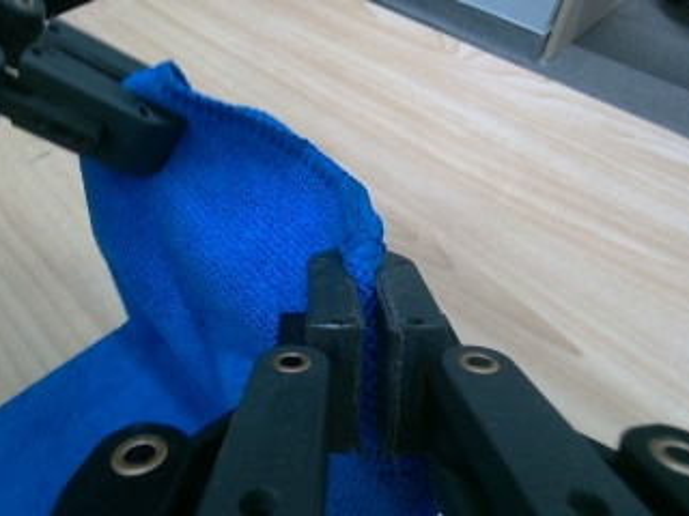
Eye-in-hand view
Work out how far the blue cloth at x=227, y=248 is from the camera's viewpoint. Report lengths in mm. About 134mm
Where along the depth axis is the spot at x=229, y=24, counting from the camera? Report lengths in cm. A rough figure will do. About 40cm
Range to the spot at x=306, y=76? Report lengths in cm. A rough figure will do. About 35cm
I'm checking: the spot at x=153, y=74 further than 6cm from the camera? Yes
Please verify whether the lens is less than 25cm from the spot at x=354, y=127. No
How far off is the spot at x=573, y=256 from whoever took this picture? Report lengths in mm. About 257mm
